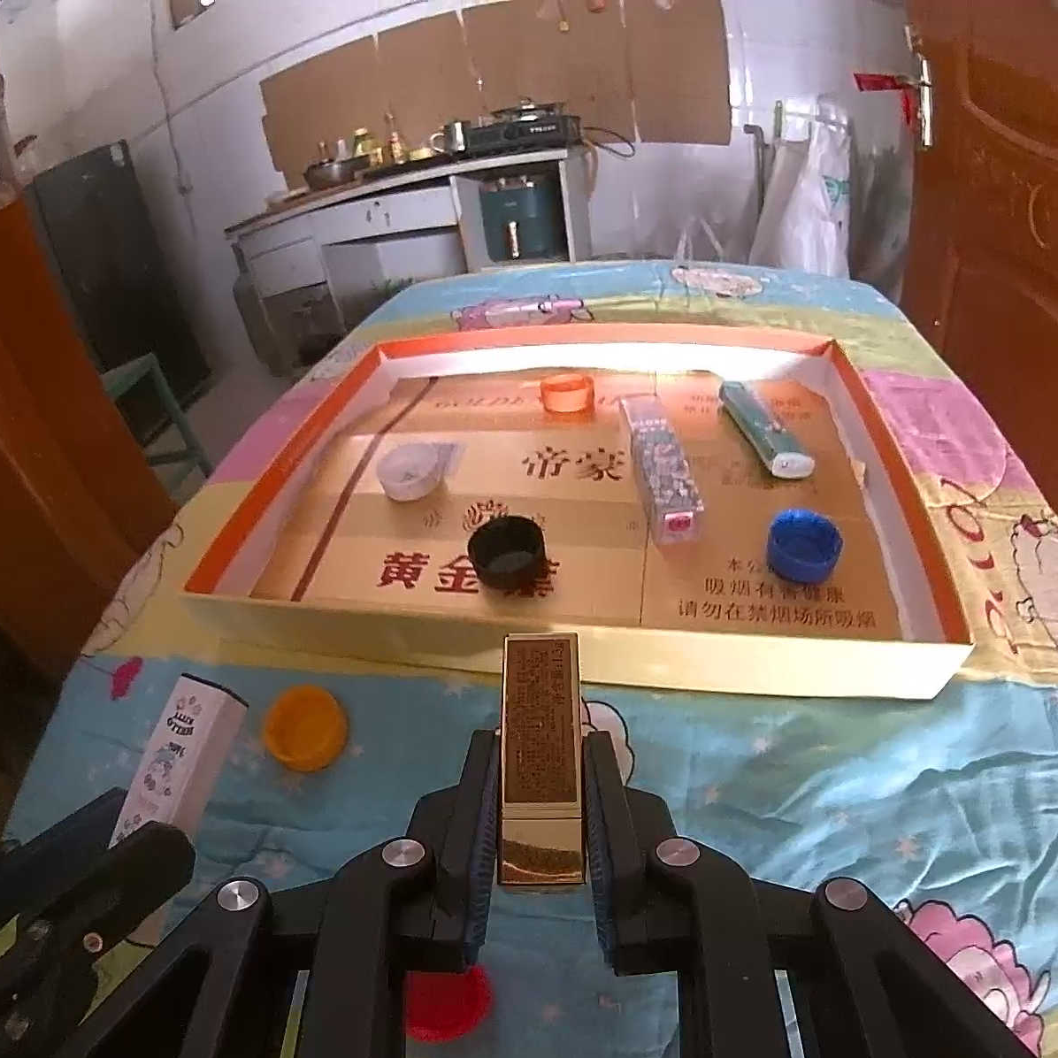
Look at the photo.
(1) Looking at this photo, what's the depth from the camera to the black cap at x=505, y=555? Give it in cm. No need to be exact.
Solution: 22 cm.
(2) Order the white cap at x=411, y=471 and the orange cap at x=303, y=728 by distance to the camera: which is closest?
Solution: The orange cap.
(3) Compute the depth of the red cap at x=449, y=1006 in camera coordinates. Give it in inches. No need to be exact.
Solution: 5 in.
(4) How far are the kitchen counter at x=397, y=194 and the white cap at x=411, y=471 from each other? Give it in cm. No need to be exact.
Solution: 157 cm.
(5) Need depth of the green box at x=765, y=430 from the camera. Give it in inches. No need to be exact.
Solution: 9 in.
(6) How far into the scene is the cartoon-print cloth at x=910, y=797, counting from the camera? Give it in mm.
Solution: 137 mm.
